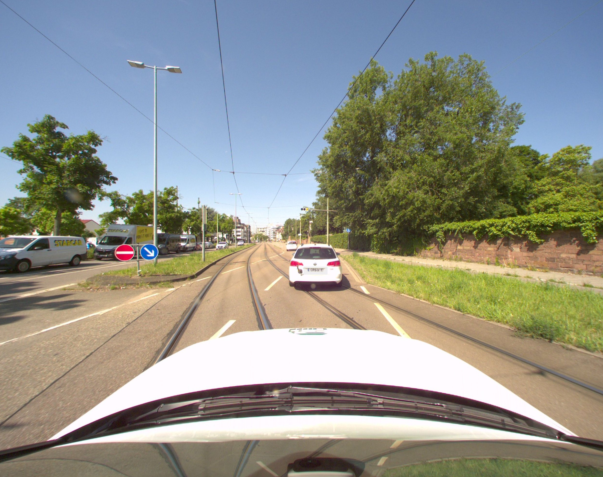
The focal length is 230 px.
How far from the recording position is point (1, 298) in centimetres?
641

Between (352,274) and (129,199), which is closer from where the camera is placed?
(352,274)

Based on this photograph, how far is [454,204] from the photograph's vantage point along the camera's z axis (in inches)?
677

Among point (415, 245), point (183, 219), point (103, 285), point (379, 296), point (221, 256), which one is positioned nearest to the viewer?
point (379, 296)

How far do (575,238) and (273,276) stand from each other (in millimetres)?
12395

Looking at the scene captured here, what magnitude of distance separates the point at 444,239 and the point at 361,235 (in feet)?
30.1

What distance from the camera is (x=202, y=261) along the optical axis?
48.6 ft

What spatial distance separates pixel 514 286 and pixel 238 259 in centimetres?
1804

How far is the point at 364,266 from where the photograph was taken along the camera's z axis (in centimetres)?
1283

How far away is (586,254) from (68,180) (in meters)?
29.0

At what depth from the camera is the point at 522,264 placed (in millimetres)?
11286

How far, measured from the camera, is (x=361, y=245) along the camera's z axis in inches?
1190

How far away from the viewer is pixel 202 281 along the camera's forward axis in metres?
9.25

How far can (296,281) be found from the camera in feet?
21.8

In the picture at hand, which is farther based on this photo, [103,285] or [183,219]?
[183,219]

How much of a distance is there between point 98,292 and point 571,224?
679 inches

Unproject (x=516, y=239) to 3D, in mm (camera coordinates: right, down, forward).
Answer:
(10831, 48, 11686)

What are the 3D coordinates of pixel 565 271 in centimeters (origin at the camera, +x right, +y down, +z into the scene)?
(1108, 136, 971)

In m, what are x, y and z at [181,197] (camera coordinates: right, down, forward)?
(-17.62, -5.96, 34.74)

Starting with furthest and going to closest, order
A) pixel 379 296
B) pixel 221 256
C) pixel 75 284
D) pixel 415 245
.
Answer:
pixel 221 256, pixel 415 245, pixel 75 284, pixel 379 296

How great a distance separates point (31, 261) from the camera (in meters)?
12.6

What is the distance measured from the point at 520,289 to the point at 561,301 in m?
1.21

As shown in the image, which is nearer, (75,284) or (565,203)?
(75,284)
